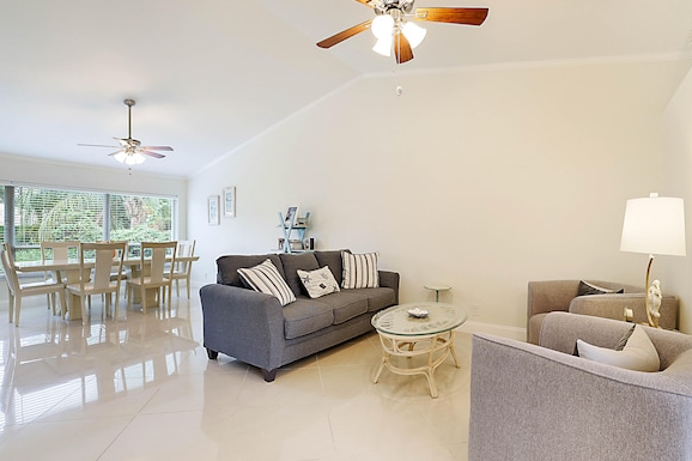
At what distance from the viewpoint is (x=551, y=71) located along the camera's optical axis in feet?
11.8

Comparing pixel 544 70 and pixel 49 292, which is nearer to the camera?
pixel 544 70

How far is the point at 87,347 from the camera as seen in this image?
141 inches

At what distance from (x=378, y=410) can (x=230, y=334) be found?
1446 mm

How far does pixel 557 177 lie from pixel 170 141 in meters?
5.60

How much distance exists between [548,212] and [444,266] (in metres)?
1.28

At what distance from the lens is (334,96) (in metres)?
5.14

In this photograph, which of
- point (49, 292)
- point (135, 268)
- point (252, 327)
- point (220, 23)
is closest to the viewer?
point (252, 327)

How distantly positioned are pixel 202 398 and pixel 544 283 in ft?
10.2

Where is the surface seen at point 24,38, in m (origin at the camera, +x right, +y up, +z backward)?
(-2.78, 1.66, -3.04)

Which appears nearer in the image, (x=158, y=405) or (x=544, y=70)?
(x=158, y=405)

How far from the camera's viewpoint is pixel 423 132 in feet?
14.2

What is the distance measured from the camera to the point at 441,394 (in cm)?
255

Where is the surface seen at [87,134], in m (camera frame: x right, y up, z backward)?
(-3.70, 1.37, -5.00)

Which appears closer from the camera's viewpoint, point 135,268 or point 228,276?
point 228,276

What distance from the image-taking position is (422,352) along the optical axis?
2551mm

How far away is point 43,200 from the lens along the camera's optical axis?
5757 millimetres

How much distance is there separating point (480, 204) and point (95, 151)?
19.4 ft

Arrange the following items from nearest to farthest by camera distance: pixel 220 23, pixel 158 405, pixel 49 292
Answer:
pixel 158 405, pixel 220 23, pixel 49 292

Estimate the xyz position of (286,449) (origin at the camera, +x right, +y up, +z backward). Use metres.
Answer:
(-0.33, -1.24, -1.90)

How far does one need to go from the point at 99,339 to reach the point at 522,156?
511 cm

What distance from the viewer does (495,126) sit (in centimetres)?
387

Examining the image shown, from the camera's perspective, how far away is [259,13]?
134 inches
